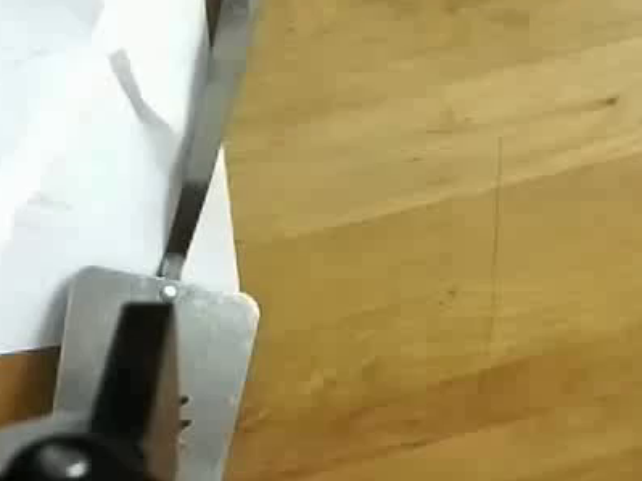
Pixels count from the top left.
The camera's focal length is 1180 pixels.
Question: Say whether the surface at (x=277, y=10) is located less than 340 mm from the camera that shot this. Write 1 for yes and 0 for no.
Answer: 0

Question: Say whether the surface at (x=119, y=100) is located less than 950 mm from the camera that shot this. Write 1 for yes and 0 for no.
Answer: 1

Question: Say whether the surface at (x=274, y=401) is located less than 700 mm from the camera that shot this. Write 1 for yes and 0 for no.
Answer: 1

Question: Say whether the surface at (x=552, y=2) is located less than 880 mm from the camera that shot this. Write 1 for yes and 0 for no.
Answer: 1

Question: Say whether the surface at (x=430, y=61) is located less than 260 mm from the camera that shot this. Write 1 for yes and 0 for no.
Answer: 0

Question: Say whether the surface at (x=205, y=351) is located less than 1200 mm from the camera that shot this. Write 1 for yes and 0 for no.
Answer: 1

